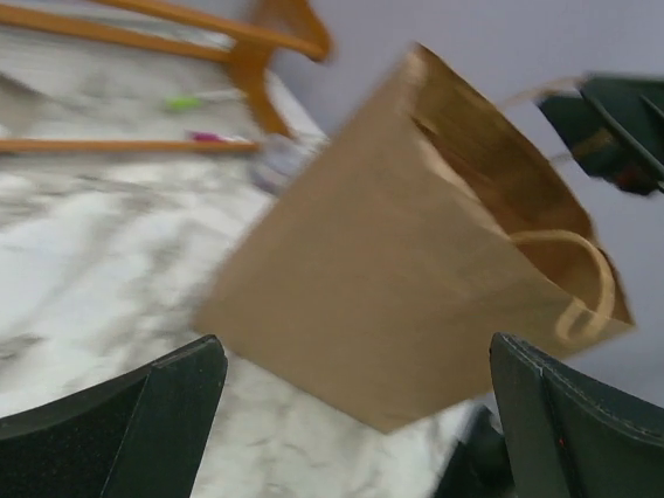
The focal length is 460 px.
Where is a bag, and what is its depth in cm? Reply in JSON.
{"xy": [409, 258], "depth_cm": 31.0}
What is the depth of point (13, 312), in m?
0.352
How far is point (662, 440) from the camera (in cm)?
6.3
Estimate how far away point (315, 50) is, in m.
0.577
